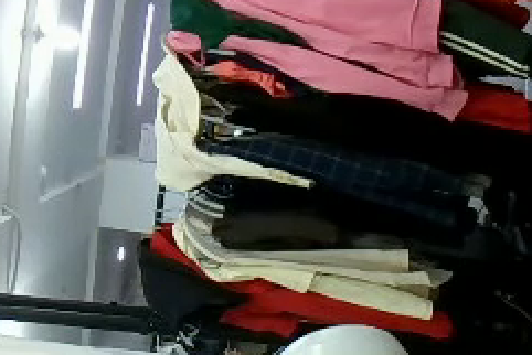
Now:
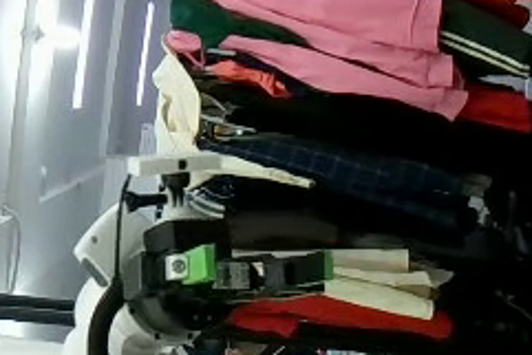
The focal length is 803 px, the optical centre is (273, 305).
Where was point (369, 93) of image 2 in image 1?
[368, 93]
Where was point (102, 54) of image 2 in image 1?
[102, 54]
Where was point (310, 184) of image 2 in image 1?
[309, 184]
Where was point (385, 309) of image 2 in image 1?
[384, 309]
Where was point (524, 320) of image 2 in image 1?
[523, 320]
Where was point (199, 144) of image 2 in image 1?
[199, 144]
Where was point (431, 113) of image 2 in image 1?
[430, 113]
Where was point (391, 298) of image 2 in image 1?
[391, 298]
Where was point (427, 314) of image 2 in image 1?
[426, 314]
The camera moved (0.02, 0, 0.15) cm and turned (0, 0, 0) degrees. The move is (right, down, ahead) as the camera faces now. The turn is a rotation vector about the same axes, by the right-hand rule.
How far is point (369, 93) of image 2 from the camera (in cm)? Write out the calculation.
Match in image 1: (368, 93)
Lens distortion: too large to triangulate
Depth by eye ≈ 174.3 cm
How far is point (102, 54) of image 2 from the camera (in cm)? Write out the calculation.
Match in image 1: (102, 54)
Lens distortion: too large to triangulate
Depth by eye ≈ 502.0 cm
